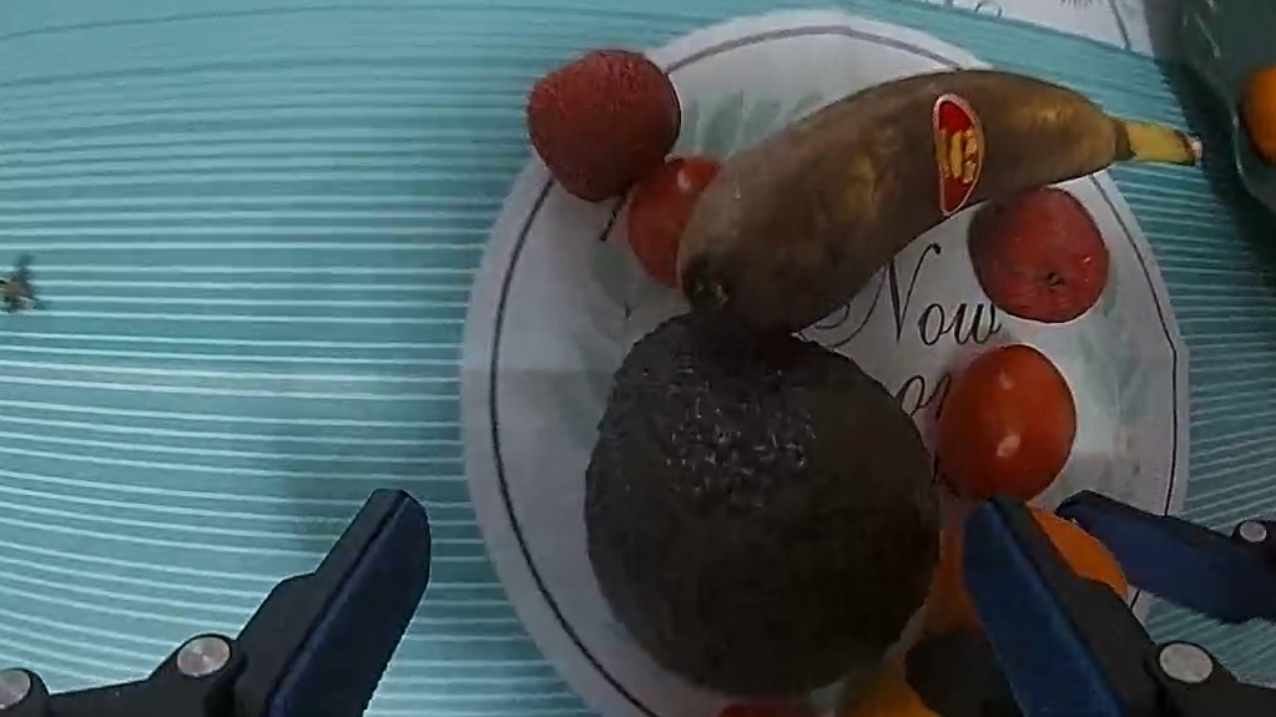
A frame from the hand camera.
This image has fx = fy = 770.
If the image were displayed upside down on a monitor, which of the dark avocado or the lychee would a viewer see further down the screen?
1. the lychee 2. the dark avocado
1. the lychee
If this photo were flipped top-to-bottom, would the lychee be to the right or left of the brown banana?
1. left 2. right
1. left
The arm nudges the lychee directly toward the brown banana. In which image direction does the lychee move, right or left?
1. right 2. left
1. right
